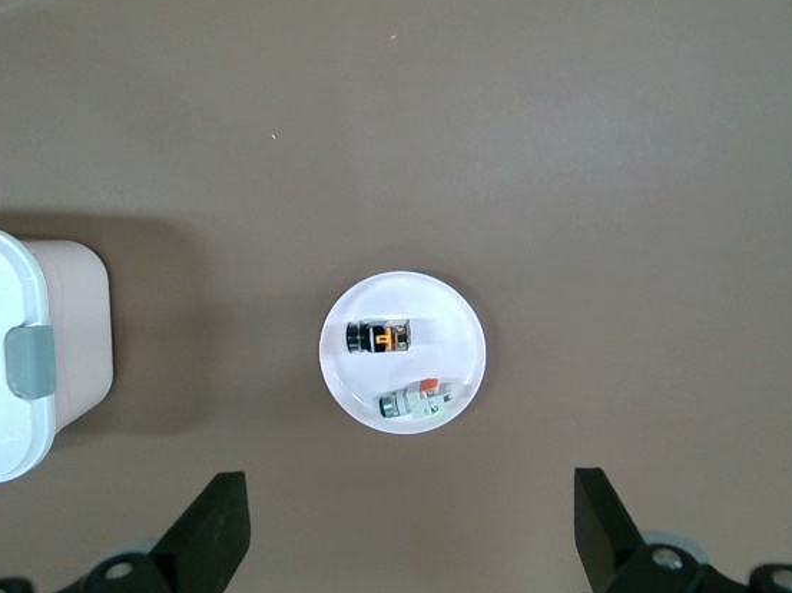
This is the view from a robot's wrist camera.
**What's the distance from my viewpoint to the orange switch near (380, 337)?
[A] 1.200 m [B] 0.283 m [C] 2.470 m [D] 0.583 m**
D

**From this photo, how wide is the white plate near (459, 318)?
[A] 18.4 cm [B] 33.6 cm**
A

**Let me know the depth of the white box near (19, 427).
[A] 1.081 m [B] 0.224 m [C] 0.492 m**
C

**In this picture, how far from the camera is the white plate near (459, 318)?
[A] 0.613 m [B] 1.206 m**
A

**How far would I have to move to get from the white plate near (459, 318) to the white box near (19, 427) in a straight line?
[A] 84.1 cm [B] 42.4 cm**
B

